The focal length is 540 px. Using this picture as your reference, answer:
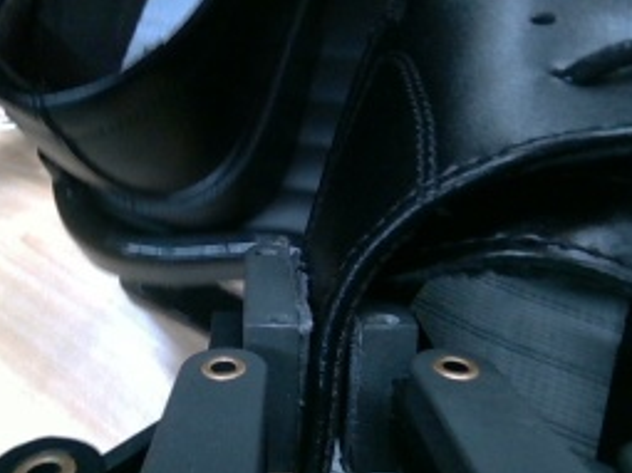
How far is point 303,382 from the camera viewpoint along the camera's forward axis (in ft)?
0.267

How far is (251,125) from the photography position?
0.610 ft

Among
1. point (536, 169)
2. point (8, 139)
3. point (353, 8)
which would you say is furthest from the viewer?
point (8, 139)

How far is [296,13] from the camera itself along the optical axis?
19.1 cm

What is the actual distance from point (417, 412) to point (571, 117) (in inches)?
1.84

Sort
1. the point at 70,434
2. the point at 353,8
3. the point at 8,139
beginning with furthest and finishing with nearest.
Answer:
the point at 8,139 > the point at 70,434 > the point at 353,8

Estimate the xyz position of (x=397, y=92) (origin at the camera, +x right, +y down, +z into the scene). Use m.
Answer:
(0.014, -0.025, 0.098)

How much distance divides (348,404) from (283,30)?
144 mm

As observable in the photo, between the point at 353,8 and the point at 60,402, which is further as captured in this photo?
the point at 60,402

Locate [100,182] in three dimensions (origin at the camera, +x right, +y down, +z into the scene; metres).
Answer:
(-0.068, -0.017, 0.165)

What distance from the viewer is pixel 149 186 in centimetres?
17.5

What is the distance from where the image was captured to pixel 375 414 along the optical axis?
0.080 metres

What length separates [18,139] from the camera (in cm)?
41.0

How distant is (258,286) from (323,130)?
0.138 m

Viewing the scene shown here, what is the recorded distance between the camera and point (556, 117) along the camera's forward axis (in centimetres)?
8.1

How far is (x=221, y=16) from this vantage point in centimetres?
14.6

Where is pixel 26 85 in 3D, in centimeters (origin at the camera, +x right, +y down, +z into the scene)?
(-7.8, -4.1, 13.8)

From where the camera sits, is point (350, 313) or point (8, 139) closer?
point (350, 313)

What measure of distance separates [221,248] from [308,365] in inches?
5.06

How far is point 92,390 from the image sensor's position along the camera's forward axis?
291 millimetres

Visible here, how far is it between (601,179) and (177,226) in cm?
15.4

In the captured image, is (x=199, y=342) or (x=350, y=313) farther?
(x=199, y=342)

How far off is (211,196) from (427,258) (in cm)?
11.9
